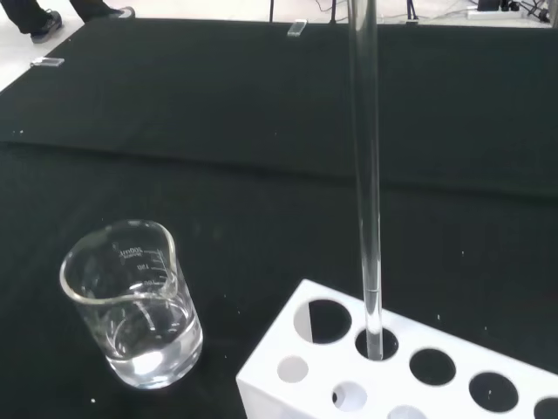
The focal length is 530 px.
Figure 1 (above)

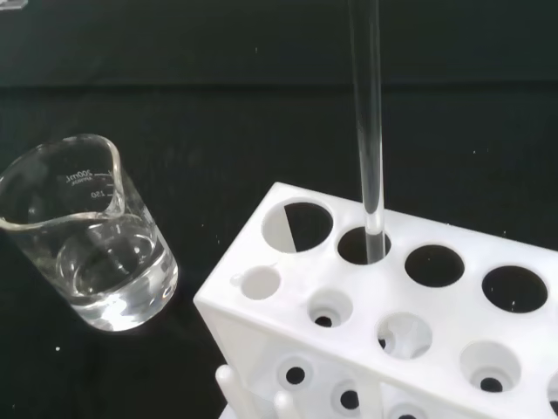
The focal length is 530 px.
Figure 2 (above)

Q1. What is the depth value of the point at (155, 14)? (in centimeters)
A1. 59.5

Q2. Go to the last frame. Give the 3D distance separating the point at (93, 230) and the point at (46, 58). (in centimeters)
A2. 38.1

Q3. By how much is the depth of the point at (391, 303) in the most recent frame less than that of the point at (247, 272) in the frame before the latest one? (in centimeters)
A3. 23.4

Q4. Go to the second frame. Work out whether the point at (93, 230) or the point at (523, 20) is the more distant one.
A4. point at (523, 20)

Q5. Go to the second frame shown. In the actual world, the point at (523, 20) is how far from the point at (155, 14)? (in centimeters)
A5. 37.5

